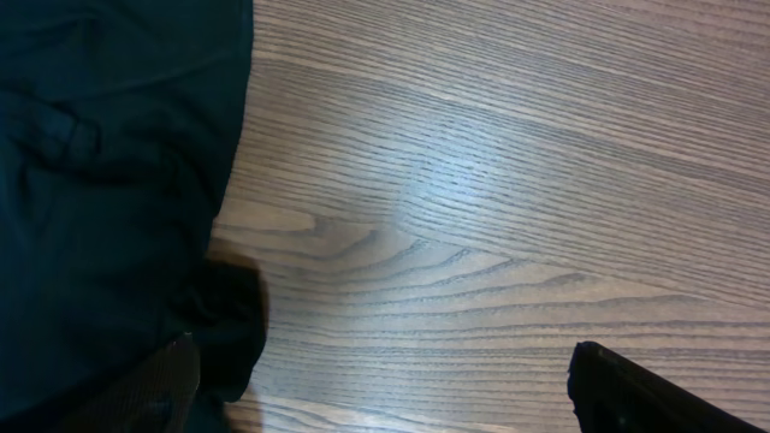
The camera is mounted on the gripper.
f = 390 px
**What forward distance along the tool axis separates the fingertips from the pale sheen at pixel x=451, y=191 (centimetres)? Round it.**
16 centimetres

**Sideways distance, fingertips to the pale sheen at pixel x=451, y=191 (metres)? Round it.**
Right 0.04 metres

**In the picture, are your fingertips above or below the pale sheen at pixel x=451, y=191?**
Below

